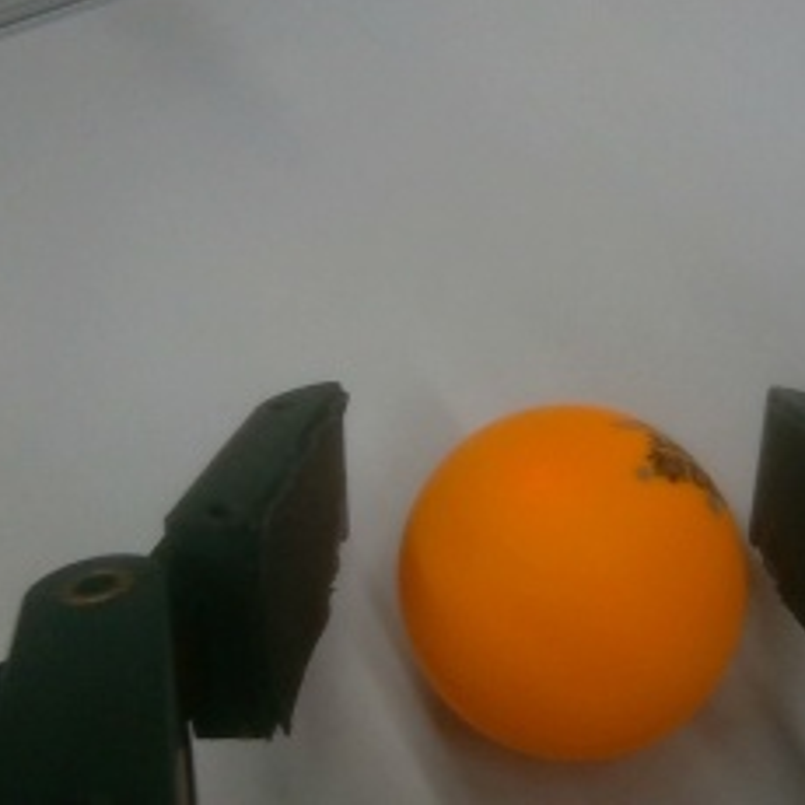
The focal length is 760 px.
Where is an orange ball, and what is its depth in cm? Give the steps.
Pixel: (575, 579)
Endpoints: (574, 407), (574, 761)
Apparent span = 761 - 407 = 354 px
True span ≈ 3.8 cm
Depth = focal length × true span / apparent span = 760 × 3.8 / 354 = 8.2 cm
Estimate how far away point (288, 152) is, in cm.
16.5
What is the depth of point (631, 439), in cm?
8.2
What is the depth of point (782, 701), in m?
0.104
